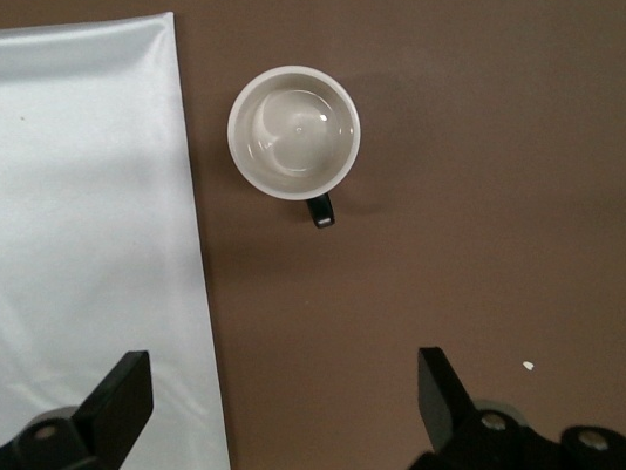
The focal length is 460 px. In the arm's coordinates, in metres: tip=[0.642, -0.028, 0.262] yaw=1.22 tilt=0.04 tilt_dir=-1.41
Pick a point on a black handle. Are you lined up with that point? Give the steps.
Black handle: at (319, 205)
Going straight down, the gripper lands at: (310, 216)
Error right in the image: about 0.009 m
Error up in the image: about 0.016 m
Image right, in the arm's axes = (cos(yaw), sin(yaw)) = (cos(1.22), sin(1.22)) = (0.344, 0.939)
Image up, in the arm's axes = (-sin(yaw), cos(yaw)) = (-0.939, 0.344)
Move = error right * image right + error up * image up = 0.009 * (0.344, 0.939) + 0.016 * (-0.939, 0.344) = (-0.012, 0.014) m
New position = tip + move = (0.642, -0.028) + (-0.012, 0.014) = (0.630, -0.014) m
Length of the move = sqrt((-0.012)^2 + 0.014^2) = 0.018 m
Lined up (within 0.02 m)? 0.018 < 0.02, so yes
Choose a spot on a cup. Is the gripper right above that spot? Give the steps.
Cup: at (293, 124)
Going straight down, the gripper lands at: (310, 216)
Error right in the image: about -0.014 m
Error up in the image: about 0.085 m
Image right, in the arm's axes = (cos(yaw), sin(yaw)) = (cos(1.22), sin(1.22)) = (0.344, 0.939)
Image up, in the arm's axes = (-sin(yaw), cos(yaw)) = (-0.939, 0.344)
Move = error right * image right + error up * image up = -0.014 * (0.344, 0.939) + 0.085 * (-0.939, 0.344) = (-0.085, 0.016) m
New position = tip + move = (0.642, -0.028) + (-0.085, 0.016) = (0.557, -0.012) m
Length of the move = sqrt((-0.085)^2 + 0.016^2) = 0.086 m
Lined up (within 0.02 m)? 0.086 >= 0.02, so no
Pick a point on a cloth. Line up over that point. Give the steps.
Cloth: at (69, 252)
Going straight down, the gripper lands at: (310, 216)
Error right in the image: about -0.232 m
Error up in the image: about -0.034 m
Image right, in the arm's axes = (cos(yaw), sin(yaw)) = (cos(1.22), sin(1.22)) = (0.344, 0.939)
Image up, in the arm's axes = (-sin(yaw), cos(yaw)) = (-0.939, 0.344)
Move = error right * image right + error up * image up = -0.232 * (0.344, 0.939) + (-0.034) * (-0.939, 0.344) = (-0.048, -0.230) m
New position = tip + move = (0.642, -0.028) + (-0.048, -0.230) = (0.594, -0.258) m
Length of the move = sqrt((-0.048)^2 + (-0.230)^2) = 0.235 m
Lined up before moving (within 0.02 m)? 0.235 >= 0.02, so no
